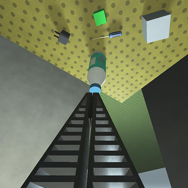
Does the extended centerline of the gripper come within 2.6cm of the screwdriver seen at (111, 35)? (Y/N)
N

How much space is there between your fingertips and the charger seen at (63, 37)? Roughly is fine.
About 29cm

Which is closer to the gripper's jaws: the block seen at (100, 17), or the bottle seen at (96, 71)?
The bottle

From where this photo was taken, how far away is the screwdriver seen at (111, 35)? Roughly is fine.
About 36cm

